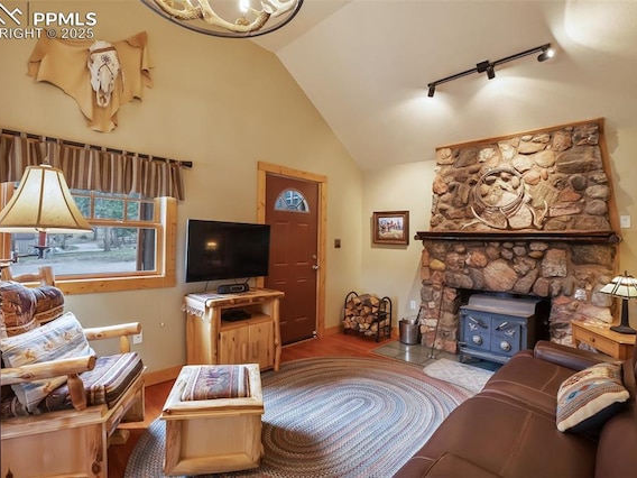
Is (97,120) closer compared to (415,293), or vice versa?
(97,120)

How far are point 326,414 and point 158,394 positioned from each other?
1.42m

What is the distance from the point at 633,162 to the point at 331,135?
10.3 ft

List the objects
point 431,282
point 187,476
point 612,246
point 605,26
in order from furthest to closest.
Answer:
point 431,282 → point 612,246 → point 605,26 → point 187,476

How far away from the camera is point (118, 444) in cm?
207

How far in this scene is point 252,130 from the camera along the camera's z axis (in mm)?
3631

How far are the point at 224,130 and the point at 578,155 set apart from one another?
11.3 feet

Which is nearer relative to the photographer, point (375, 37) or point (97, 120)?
point (97, 120)

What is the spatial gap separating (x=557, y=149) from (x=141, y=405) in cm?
421

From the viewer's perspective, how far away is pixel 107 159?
260 centimetres

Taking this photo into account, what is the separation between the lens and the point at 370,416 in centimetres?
246

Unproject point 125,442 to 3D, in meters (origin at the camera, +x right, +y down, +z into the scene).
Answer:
(-1.21, 1.27, 2.08)

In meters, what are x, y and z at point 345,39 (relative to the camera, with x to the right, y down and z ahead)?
(0.27, -2.00, 3.37)

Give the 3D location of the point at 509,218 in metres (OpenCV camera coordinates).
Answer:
(2.03, -0.22, 3.57)

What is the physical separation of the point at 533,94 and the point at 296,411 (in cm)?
351

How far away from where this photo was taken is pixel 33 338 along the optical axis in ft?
5.64

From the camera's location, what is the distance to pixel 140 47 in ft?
9.09

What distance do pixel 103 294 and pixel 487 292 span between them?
381cm

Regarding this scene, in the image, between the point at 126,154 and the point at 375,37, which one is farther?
the point at 375,37

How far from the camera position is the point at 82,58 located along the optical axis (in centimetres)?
249

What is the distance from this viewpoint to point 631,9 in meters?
2.37

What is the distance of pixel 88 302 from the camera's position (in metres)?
2.58

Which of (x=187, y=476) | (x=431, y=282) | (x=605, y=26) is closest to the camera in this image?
(x=187, y=476)
